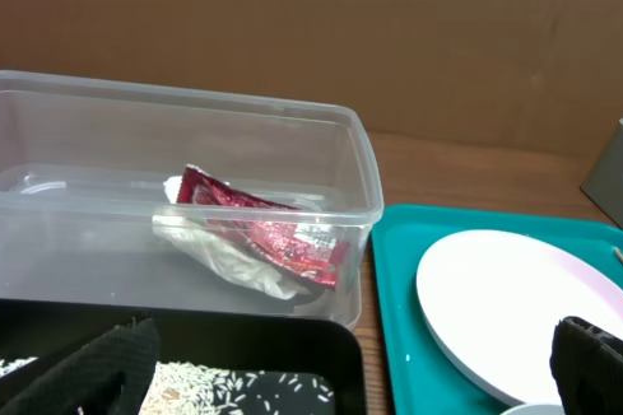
- The black tray near (x=8, y=330) right of the gripper? Format: JSON
- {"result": false}
- By how much should the gripper move forward to bring its tips level with the black tray near (x=8, y=330)? (Unit: millimeters) Format: JSON
- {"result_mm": 103}
- How far laterally do the gripper fingers have to travel to be aligned with the plate near (x=503, y=283)? (Unit: millimeters) Format: JSON Positive means right.
- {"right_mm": 129}
- Estimate the distance from the camera to the plate near (x=503, y=283). (Unit: millimeters) Format: JSON
- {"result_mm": 361}
